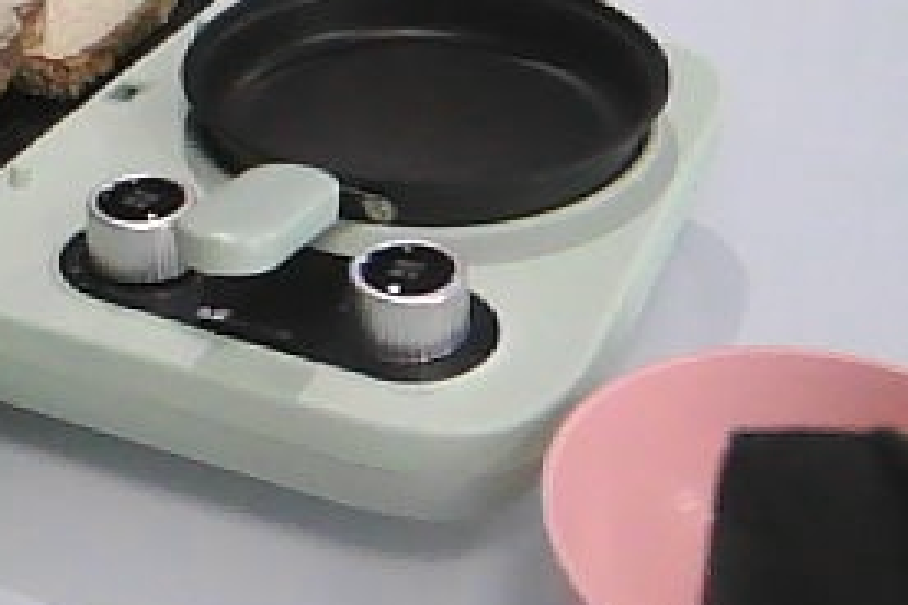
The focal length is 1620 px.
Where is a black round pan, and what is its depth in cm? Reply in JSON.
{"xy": [462, 96], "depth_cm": 57.5}
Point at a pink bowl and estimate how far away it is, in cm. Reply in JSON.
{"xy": [639, 452], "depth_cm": 41.8}
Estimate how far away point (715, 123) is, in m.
0.553
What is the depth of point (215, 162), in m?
0.529
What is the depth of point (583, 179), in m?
0.489
